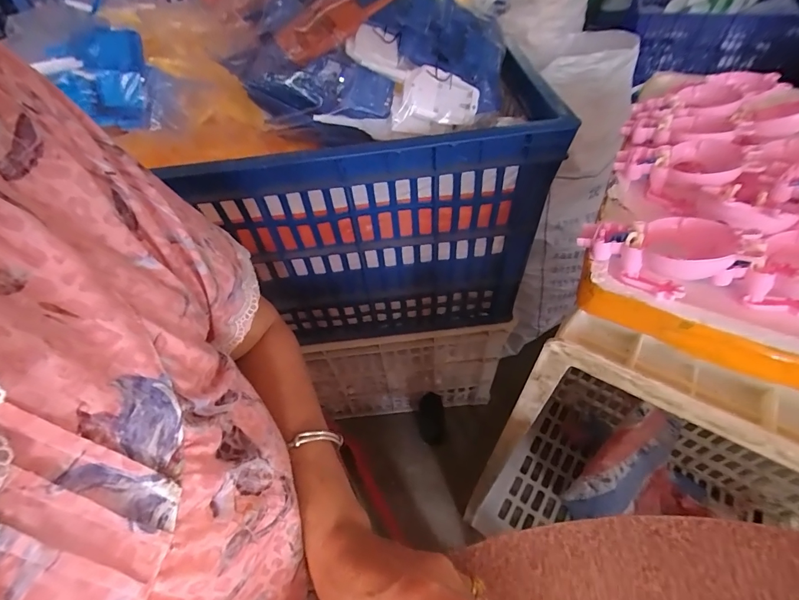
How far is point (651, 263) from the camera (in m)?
0.252
